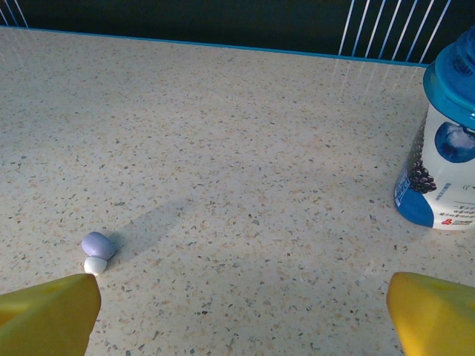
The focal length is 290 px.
Operator: What is the projected distance from the fingertips to the purple-and-white earbud at (x=96, y=248) along the approach direction? (Unit: centimetres) A rough figure will do.
Robot: ~7 centimeters
Operator: Where's the blue-lidded cup at (x=444, y=148) relative to you, gripper frame, all three ways? (Unit: centimetres) A rough figure will do.
Robot: 11 centimeters right; 2 centimeters up; 8 centimeters forward
Operator: Left or right: which way must the jaws travel to line up with the purple-and-white earbud at (x=96, y=248)?
Robot: left
